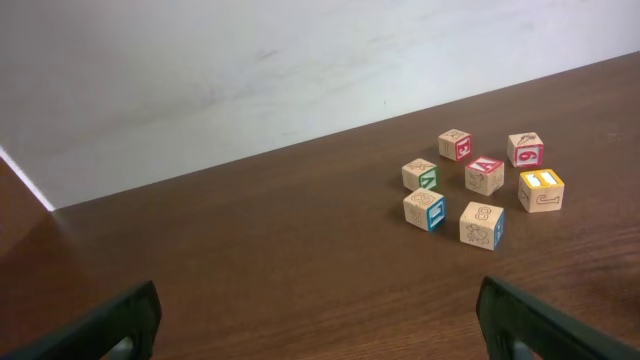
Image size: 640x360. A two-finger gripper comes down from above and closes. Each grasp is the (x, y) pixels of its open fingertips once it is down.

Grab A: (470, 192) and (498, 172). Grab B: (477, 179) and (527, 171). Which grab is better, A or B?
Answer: A

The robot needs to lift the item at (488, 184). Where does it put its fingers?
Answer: [[463, 198], [509, 169]]

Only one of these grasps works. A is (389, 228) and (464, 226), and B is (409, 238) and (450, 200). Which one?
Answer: B

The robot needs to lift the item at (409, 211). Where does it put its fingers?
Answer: [[391, 215], [462, 212]]

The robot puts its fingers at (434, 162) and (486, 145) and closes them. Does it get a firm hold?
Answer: Yes

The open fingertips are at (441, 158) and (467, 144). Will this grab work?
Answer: Yes

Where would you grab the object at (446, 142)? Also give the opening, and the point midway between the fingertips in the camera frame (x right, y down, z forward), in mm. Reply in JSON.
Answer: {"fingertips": [[437, 159], [474, 143]], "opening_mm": 62, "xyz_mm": [187, -42, 449]}

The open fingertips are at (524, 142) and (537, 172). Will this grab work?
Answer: Yes

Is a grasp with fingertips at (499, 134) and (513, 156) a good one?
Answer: No

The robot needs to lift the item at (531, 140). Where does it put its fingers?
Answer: [[499, 159], [547, 154]]

